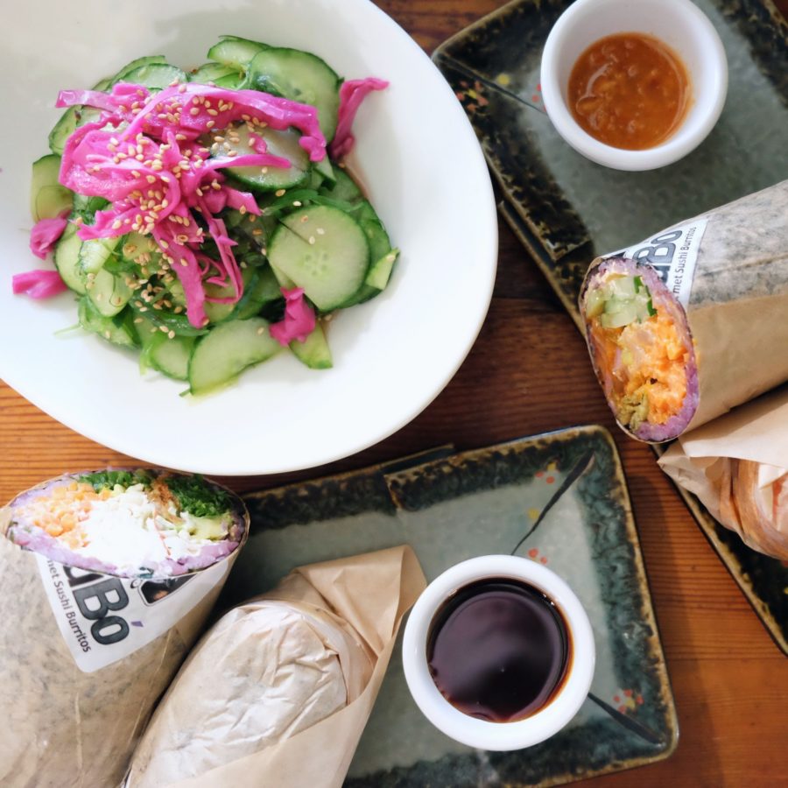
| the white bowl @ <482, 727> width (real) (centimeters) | 6.5 |
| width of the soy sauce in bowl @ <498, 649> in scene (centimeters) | 5.2 |
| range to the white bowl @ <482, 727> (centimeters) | 40.4 |
